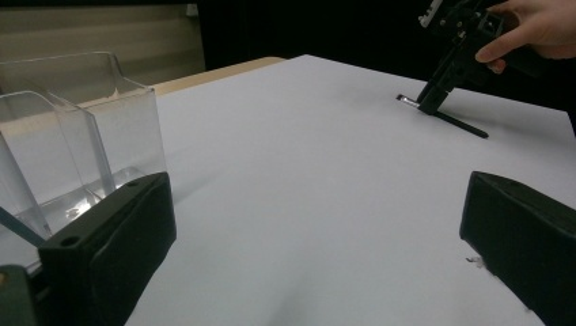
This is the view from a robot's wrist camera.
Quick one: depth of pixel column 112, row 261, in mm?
61 millimeters

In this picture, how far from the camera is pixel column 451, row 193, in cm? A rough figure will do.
27 centimeters

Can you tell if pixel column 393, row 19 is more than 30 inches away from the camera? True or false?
True

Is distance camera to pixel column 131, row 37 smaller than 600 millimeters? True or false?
False

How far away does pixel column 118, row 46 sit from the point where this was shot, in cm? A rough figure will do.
145 centimeters

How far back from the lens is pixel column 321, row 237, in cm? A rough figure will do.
21 centimeters

